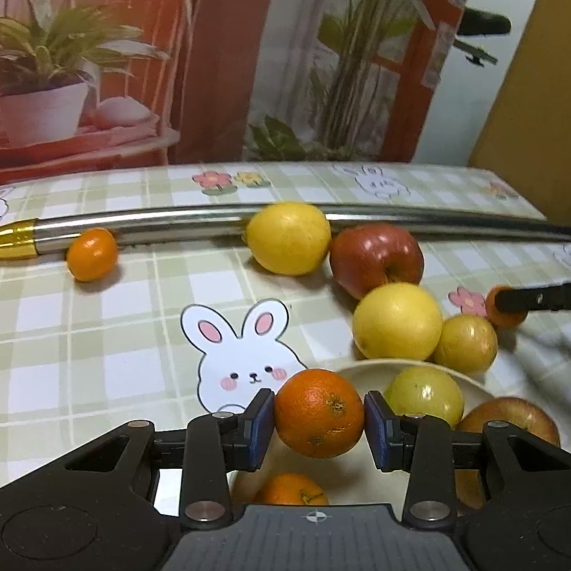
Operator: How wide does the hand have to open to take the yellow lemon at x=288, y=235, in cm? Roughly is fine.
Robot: 6 cm
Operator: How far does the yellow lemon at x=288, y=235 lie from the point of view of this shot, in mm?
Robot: 258 mm
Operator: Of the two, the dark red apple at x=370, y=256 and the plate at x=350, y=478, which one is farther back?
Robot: the dark red apple
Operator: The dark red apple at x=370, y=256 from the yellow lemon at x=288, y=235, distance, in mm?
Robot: 58 mm
